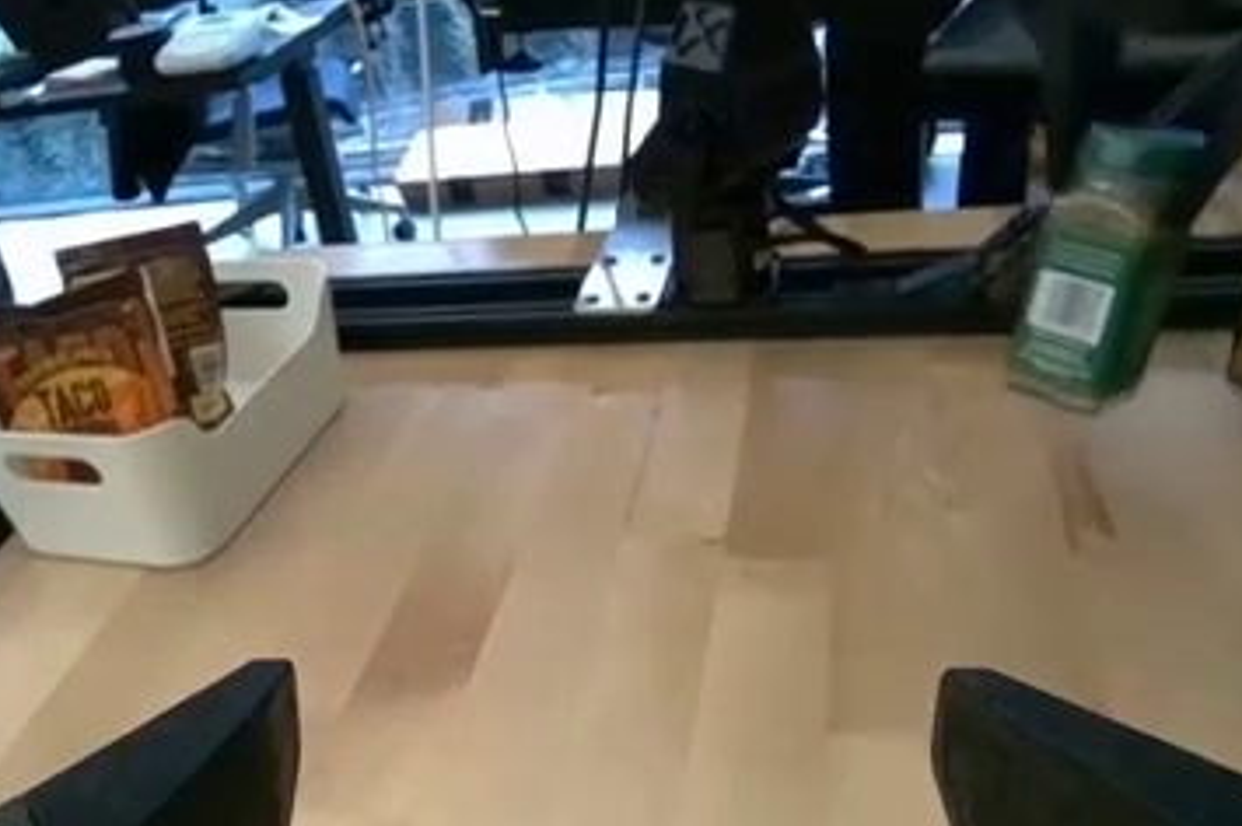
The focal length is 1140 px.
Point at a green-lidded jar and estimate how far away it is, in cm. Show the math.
Position in the image: (1110, 257)
Edge pixels: (1066, 405), (1143, 132)
Apparent size = sqrt((1143 - 1066)**2 + (405 - 132)**2) = 284 px
Actual size ~ 10.7 cm
Depth = focal length * actual size / apparent size = 1140 * 10.7 / 284 = 43.0 cm
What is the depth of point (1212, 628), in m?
0.417
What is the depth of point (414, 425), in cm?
63.8
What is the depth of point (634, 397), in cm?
62.3
